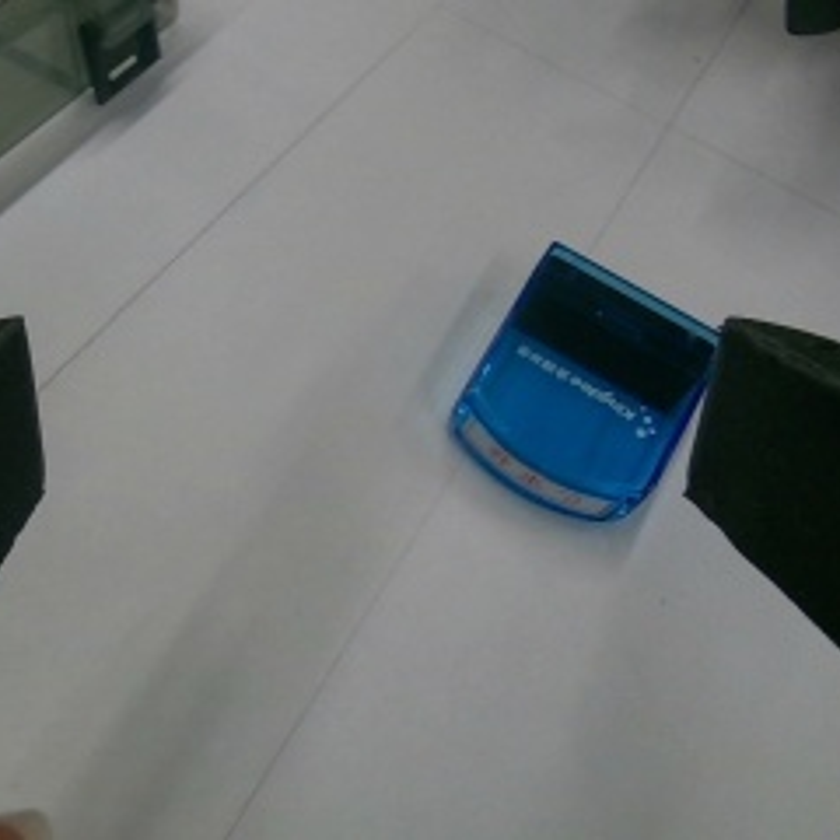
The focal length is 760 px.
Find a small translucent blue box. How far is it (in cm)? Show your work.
Location: (582, 390)
Edge pixels: (495, 342), (674, 445)
Size in pixels = √((674 - 495)² + (445 - 342)²) = 207 px
True size ≈ 4.7 cm
Depth = focal length · true size / size in pixels = 760 · 4.7 / 207 = 17.3 cm
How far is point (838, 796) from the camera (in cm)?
15.9
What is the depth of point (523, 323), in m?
0.184
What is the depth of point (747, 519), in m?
0.088
